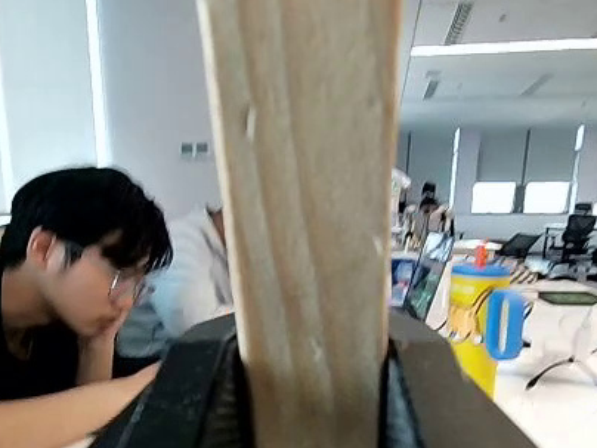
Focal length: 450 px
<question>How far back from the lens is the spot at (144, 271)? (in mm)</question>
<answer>734 mm</answer>
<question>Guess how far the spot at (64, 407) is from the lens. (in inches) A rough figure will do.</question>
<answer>20 in</answer>
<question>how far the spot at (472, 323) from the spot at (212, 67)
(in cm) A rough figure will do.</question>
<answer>64 cm</answer>
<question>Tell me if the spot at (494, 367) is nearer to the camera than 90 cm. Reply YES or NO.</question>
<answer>YES</answer>
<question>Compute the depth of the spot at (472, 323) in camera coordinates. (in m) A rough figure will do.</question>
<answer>0.63 m</answer>
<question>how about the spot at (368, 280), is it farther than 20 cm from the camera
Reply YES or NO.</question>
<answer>NO</answer>
